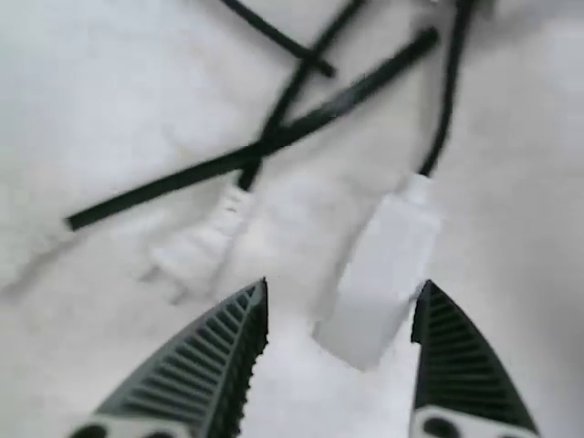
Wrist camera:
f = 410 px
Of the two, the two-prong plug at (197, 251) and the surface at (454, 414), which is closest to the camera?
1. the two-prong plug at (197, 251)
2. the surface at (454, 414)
2.
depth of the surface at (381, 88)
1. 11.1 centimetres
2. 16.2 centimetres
1.
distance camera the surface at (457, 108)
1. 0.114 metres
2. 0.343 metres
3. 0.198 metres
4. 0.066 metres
1.
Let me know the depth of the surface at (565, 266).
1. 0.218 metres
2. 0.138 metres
2.
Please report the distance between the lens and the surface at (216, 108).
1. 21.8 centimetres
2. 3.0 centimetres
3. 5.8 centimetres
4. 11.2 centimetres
4.
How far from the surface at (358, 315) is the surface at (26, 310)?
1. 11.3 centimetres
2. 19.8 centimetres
1.
